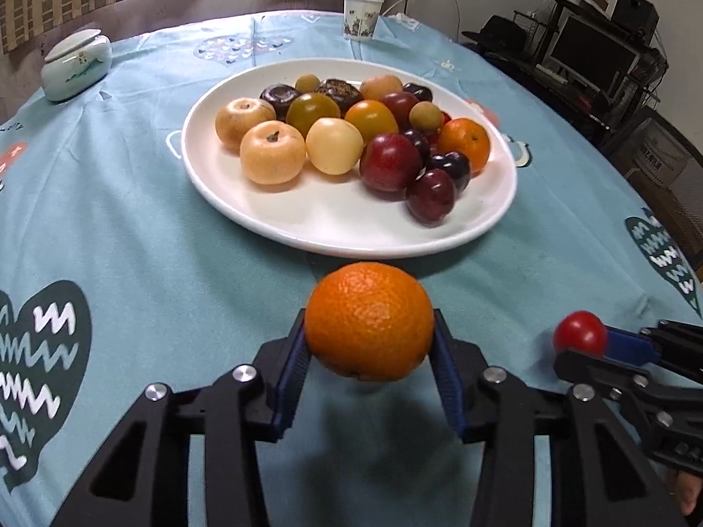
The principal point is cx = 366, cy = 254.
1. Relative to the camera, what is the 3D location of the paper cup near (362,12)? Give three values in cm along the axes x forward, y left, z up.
[42.6, 1.1, 38.3]
